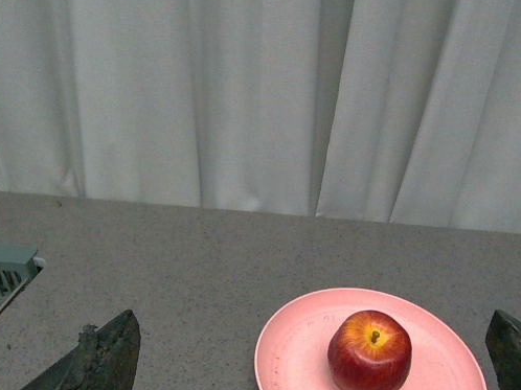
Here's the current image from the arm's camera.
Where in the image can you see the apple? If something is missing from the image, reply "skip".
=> column 370, row 354
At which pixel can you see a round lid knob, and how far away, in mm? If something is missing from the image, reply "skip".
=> skip
